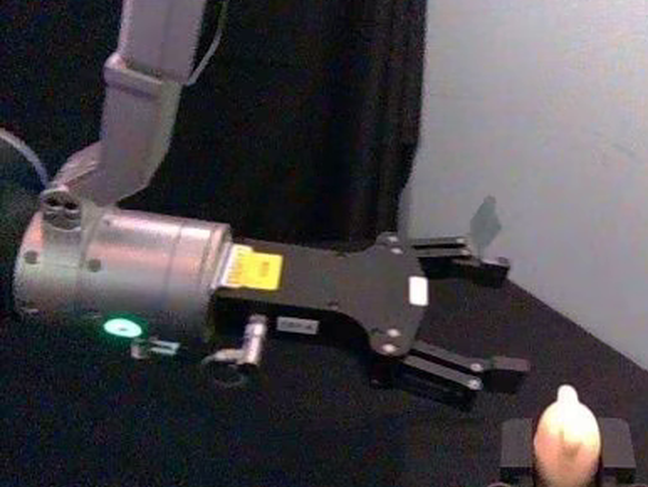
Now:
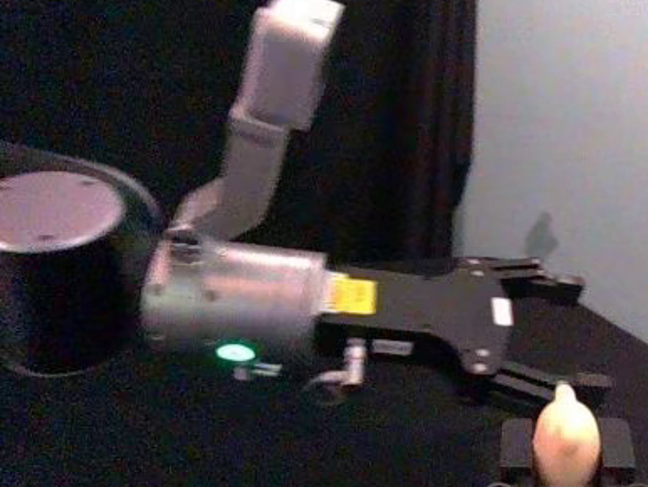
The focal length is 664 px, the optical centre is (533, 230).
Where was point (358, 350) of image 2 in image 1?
[259, 327]
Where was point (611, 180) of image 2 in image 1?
[556, 163]
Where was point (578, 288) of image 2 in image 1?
[504, 269]
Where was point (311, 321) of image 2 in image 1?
[206, 296]
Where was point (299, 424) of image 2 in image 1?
[212, 405]
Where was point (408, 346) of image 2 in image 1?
[314, 325]
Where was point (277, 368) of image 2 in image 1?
[176, 346]
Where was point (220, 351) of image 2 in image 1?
[108, 326]
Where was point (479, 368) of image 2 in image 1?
[388, 349]
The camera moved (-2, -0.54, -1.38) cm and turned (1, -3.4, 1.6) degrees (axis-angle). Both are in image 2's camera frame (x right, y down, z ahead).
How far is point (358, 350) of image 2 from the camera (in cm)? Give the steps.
Same point in image 1: (259, 327)
Lens distortion: small
Without the rotation = (259, 327) rotated by (-1, 3.4, -1.6) degrees = (306, 344)
Shift in x = 306 - 358 = -52 px
Pixels from centre = 306 - 533 = -227 px
Depth = (focal length × move right - pixels from centre × move ahead) / shift = (664 × (-2) - (-227) × (-1.38)) / (-52) = (-1328 - 313.26) / (-52) = -1641.26 / (-52) = 31.6 cm
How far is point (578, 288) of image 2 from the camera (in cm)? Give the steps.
Same point in image 1: (504, 269)
Lens distortion: small
Without the rotation = (504, 269) rotated by (-1, 3.4, -1.6) degrees = (545, 281)
Shift in x = 545 - 578 = -33 px
Pixels from centre = 545 - 533 = 12 px
Depth = (focal length × move right - pixels from centre × move ahead) / shift = (664 × (-2) - 12 × (-1.38)) / (-33) = (-1328 - (-16.56)) / (-33) = -1311.44 / (-33) = 39.7 cm
